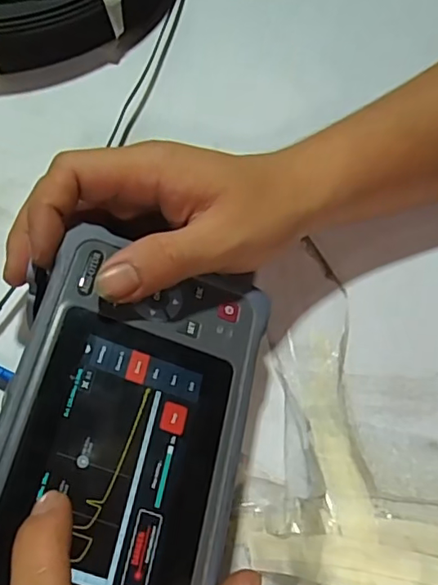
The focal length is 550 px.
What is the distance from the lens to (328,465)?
0.863 feet

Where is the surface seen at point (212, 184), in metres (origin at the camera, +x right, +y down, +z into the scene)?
(-0.005, -0.048, 0.254)

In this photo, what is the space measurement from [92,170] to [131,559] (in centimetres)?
16.3

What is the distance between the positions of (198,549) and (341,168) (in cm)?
19.3

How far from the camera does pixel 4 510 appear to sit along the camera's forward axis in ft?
0.62

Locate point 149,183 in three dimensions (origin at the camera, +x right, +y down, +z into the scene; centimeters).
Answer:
(-3.4, -4.9, 25.2)

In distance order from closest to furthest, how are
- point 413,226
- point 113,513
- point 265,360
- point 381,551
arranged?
1. point 113,513
2. point 381,551
3. point 265,360
4. point 413,226

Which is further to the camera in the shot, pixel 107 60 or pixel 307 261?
pixel 107 60

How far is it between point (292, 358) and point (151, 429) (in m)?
0.11

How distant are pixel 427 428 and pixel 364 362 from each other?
0.04 m

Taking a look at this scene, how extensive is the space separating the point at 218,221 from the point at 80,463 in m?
0.12

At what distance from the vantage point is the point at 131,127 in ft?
1.23

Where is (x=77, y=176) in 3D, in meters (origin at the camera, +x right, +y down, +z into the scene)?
(-0.064, -0.051, 0.240)

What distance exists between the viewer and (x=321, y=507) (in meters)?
0.25

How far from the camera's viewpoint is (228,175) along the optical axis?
0.26m

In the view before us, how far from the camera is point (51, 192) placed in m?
0.23

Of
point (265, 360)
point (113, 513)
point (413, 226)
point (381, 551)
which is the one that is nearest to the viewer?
point (113, 513)

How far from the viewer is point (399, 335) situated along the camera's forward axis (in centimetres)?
32.4

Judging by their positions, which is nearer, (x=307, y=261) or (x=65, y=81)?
(x=307, y=261)

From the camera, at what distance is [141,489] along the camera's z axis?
21.5 centimetres

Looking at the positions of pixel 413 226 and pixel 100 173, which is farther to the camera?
pixel 413 226

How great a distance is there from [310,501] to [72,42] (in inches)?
12.73

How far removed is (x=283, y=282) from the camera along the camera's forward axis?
1.075 ft
